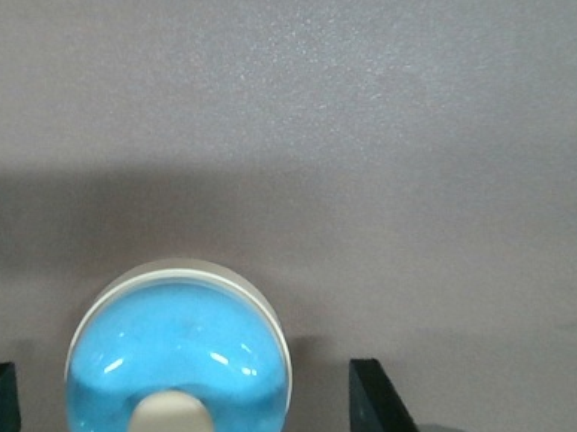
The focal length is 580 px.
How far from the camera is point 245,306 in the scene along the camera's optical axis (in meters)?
0.15

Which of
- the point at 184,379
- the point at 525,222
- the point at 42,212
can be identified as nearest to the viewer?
the point at 184,379

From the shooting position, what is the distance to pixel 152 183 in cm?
16.2

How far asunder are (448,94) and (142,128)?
89 millimetres

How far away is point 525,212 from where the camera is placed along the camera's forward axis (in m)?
0.18

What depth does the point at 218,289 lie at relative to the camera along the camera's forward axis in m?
0.14

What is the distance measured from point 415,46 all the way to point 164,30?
0.07m

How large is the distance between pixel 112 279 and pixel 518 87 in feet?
0.43

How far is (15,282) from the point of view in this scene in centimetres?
16.0

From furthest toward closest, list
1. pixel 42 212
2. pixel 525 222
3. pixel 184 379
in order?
pixel 525 222 → pixel 42 212 → pixel 184 379

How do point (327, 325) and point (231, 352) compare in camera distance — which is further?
point (327, 325)

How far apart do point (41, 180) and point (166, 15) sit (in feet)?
0.19

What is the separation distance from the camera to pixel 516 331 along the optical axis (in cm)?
18.3

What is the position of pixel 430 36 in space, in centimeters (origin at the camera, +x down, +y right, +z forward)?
(-5.2, 4.1, 16.7)

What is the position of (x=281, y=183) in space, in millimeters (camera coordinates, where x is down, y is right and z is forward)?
(-9, -2, 167)

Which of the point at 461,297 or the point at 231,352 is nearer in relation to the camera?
the point at 231,352

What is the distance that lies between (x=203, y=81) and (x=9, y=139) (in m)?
0.06

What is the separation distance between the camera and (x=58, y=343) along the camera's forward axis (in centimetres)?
16.4

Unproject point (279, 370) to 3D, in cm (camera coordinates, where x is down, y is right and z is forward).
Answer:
(3.6, -0.2, 14.0)

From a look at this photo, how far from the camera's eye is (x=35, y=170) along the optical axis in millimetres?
156

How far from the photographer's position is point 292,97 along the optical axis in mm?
164

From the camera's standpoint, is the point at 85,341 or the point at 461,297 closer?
the point at 85,341
